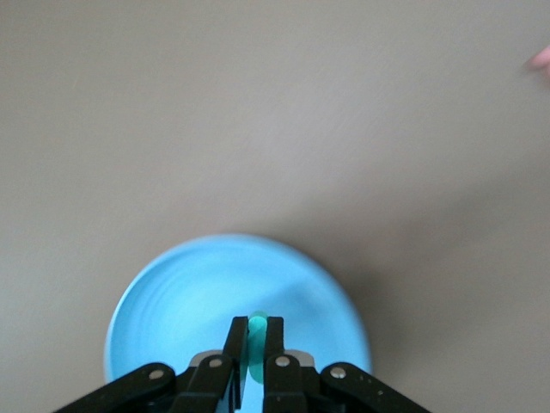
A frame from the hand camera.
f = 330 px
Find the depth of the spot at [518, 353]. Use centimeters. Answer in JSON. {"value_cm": 24.4}
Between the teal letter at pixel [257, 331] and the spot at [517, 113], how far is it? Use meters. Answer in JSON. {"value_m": 0.231}
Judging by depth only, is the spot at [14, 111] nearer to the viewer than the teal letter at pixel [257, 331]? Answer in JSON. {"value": false}
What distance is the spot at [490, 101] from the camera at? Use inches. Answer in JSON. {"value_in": 9.2}
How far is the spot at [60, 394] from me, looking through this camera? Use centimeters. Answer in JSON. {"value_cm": 29.1}
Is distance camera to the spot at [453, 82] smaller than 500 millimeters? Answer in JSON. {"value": true}
